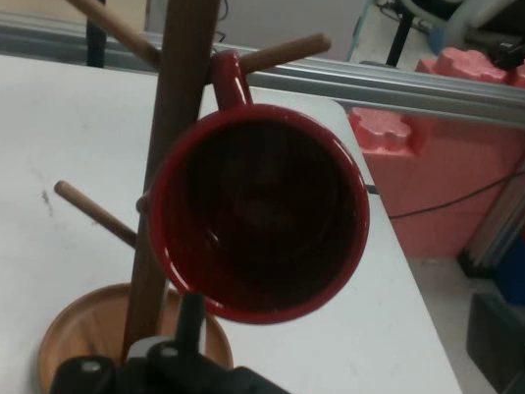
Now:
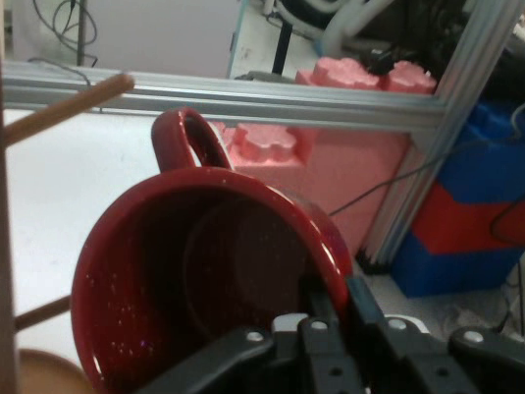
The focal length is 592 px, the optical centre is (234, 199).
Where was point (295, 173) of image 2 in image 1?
[406, 164]
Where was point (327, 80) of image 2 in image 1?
[451, 70]
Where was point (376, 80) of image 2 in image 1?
[503, 74]
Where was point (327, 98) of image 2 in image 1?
[451, 88]
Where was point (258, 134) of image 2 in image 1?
[372, 121]
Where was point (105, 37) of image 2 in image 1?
[233, 15]
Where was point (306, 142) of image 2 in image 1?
[421, 134]
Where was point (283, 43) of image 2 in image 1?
[401, 33]
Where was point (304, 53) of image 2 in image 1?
[418, 47]
